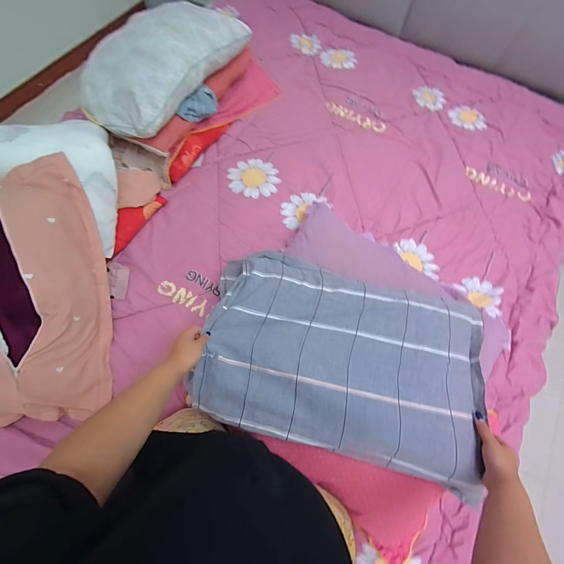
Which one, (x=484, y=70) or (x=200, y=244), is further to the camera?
(x=484, y=70)

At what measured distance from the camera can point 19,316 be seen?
64.8 cm

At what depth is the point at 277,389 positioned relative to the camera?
0.565m

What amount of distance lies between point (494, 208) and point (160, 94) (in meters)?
1.144

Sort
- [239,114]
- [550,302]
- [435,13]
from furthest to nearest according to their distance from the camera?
[435,13] → [239,114] → [550,302]

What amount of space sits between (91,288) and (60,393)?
262 millimetres

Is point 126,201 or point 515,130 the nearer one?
point 126,201

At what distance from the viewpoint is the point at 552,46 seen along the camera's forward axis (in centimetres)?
110.9

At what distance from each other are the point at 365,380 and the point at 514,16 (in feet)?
5.084

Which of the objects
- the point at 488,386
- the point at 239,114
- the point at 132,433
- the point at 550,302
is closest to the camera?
the point at 132,433

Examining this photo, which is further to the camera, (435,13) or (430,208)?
(435,13)

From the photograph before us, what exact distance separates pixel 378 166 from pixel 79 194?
92.2cm

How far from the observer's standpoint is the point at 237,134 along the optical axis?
3.452 ft

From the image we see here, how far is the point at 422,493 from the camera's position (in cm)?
59.6

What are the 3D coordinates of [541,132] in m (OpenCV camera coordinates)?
(1.020, -0.586, 1.117)

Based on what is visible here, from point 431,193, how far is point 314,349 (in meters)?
0.764

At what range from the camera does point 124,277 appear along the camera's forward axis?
83.7cm

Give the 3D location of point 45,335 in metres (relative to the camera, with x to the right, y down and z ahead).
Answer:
(-0.557, 0.126, 0.671)

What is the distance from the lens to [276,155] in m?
1.029

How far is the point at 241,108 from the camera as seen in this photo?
1.068 m

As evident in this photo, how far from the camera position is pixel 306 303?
628mm

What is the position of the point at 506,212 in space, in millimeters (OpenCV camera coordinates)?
(793, -247, 1004)

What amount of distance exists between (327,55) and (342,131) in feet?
1.382
